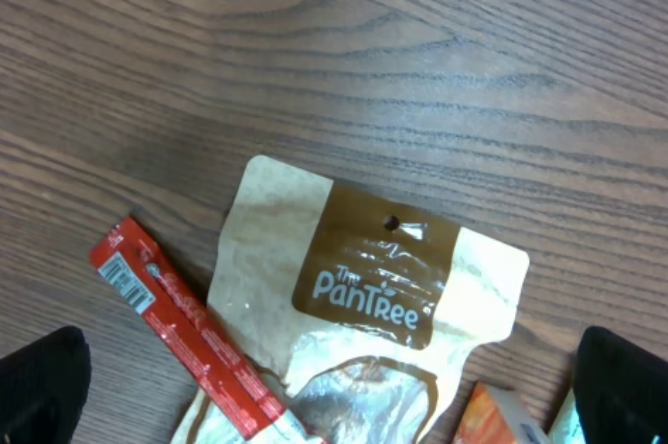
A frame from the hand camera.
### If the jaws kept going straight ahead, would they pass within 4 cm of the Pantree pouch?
No.

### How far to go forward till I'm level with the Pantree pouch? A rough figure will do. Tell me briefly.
Around 11 cm to go.

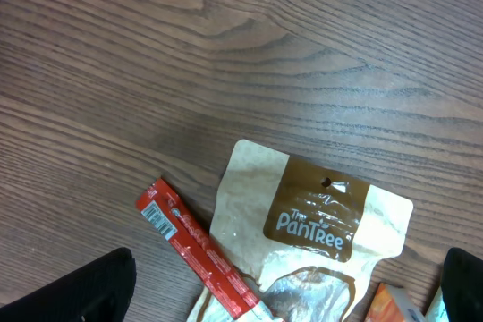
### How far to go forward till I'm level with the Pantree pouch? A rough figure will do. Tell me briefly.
Around 11 cm to go.

